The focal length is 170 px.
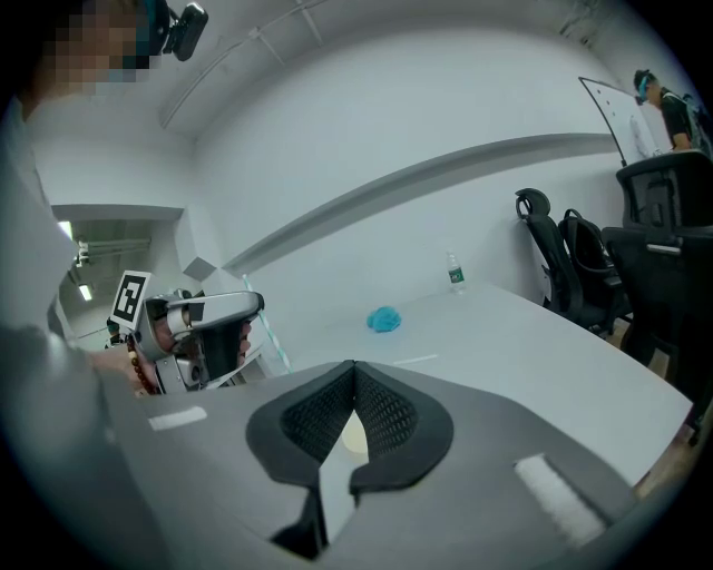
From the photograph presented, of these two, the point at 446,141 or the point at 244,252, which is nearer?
the point at 446,141

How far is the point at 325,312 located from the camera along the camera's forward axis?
1.243 meters

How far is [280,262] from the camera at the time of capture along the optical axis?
4.127ft

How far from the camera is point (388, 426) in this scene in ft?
0.224

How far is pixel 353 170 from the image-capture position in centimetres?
89.9

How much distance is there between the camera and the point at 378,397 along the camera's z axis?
7.9 centimetres

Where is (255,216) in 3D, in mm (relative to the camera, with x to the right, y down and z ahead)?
(-758, -488, 1098)

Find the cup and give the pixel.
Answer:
[353, 434]

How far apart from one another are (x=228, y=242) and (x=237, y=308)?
4.793 feet

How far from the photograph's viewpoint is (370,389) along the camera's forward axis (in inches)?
3.39

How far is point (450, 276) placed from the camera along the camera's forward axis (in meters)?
0.777

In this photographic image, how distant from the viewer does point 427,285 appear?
1060 mm

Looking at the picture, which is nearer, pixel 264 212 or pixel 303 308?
pixel 264 212

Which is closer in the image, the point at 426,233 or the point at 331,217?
the point at 426,233

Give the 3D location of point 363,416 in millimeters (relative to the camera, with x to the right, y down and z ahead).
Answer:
(4, 84, 88)

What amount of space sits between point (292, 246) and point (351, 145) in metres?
0.808

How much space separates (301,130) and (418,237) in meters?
1.106

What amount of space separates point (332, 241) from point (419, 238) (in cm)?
58.0
